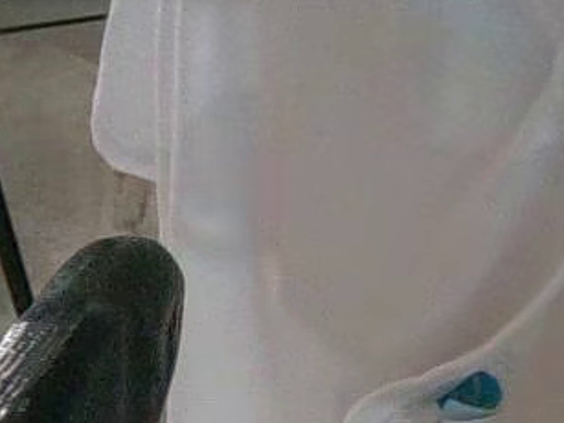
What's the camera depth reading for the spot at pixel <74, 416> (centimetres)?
6.8
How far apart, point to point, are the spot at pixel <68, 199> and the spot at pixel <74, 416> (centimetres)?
92.1
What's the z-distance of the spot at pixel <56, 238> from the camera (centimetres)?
92.6
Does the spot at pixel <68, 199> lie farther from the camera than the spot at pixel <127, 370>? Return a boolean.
true
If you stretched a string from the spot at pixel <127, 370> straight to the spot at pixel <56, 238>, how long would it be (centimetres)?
88.4
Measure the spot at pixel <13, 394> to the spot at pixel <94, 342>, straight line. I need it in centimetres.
0.9
